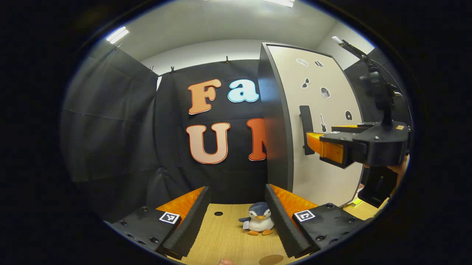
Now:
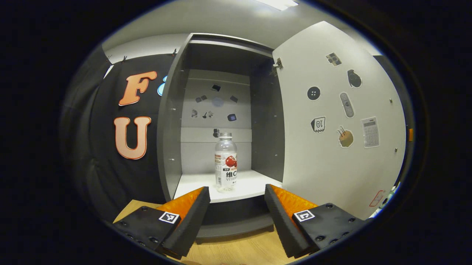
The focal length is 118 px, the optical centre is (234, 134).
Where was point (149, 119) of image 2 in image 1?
[228, 125]
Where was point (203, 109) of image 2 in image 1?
hidden
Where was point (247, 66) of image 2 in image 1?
hidden
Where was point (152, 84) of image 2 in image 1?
[220, 91]
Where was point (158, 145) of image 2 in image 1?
[287, 144]
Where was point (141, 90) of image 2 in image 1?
[211, 98]
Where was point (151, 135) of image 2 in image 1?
[231, 140]
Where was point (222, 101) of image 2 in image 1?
hidden
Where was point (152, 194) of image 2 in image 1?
[230, 193]
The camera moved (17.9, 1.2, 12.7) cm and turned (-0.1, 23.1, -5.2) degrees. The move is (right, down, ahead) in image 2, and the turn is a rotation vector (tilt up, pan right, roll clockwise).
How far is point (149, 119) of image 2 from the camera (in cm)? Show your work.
Match in image 1: (228, 125)
Lens distortion: too large to triangulate
Estimated depth ~ 58.7 cm
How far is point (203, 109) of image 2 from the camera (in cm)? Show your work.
Match in image 1: hidden, so can't triangulate
Estimated depth ~ 54.4 cm
